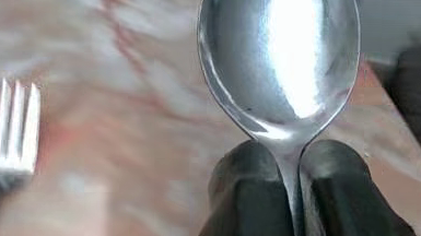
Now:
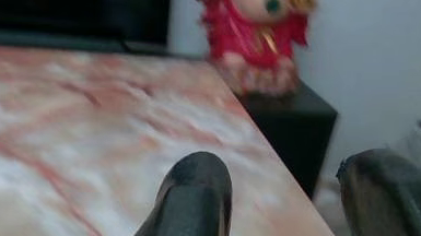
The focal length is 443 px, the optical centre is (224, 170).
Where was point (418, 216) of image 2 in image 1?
on the gripper
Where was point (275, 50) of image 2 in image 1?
out of view
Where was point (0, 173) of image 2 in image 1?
out of view
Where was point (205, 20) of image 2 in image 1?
out of view
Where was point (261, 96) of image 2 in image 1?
out of view
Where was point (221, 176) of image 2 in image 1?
on the gripper
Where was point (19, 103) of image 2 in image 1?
out of view
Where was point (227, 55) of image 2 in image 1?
out of view
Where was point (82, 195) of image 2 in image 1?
out of view
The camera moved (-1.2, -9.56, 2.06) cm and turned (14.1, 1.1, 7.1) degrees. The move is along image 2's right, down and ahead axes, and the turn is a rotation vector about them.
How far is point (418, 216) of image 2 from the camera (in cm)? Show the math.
Same point in image 1: it moves with the camera, so can't triangulate
Depth ≈ 6.8 cm
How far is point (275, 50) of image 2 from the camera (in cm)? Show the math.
Same point in image 1: out of view, so can't triangulate
Depth ≈ 105.8 cm
